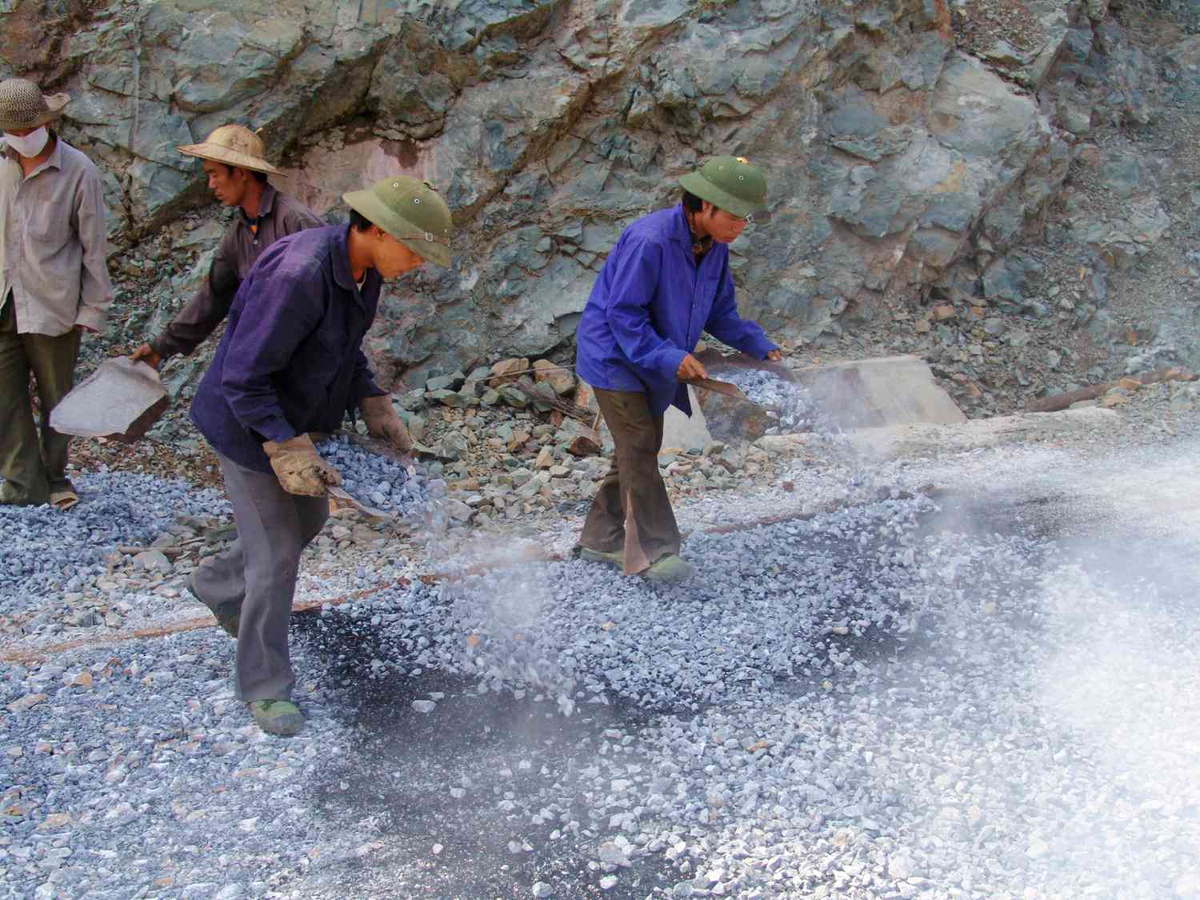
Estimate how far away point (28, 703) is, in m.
3.693
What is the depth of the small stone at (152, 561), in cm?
521.1
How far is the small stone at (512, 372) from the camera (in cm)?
805.5
